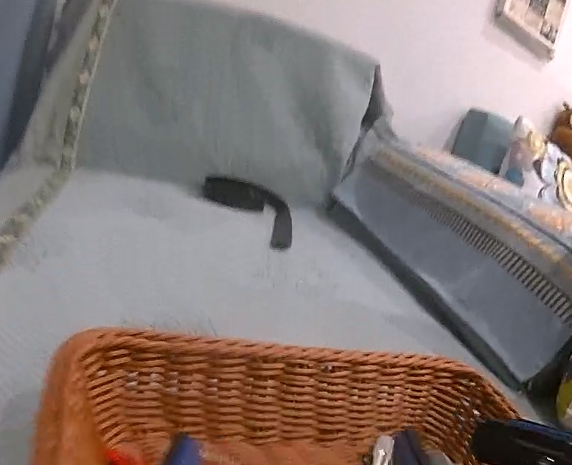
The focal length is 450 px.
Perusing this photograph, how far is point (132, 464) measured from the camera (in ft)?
0.669

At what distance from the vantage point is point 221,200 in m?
0.908

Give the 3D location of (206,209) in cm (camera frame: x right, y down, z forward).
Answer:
(-14.4, -4.4, 82.6)

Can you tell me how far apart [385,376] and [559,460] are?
6.55 inches

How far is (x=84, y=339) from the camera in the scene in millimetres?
219

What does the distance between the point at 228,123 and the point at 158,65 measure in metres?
0.217

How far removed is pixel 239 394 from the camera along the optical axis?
25.7 cm

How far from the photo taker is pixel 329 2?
1177 mm

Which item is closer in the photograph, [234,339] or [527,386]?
[234,339]

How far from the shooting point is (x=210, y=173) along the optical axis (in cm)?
102.6

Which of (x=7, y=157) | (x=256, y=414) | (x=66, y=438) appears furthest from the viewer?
(x=7, y=157)

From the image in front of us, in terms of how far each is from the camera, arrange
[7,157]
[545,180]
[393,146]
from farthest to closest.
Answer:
[545,180], [393,146], [7,157]

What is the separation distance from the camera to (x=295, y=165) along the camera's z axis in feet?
3.572

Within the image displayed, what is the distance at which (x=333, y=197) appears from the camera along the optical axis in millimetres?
1106

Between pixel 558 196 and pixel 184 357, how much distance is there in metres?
1.324

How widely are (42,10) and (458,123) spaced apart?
4.157ft

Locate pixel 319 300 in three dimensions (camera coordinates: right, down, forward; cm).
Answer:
(4.1, 8.3, 54.6)

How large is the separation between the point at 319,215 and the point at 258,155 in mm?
202

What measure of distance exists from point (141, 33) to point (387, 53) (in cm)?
70.7

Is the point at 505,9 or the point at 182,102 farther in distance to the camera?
the point at 505,9

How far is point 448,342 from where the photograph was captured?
0.569 metres

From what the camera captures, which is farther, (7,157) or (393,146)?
(393,146)

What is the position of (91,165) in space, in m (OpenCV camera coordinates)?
(-0.424, -0.162, 0.935)
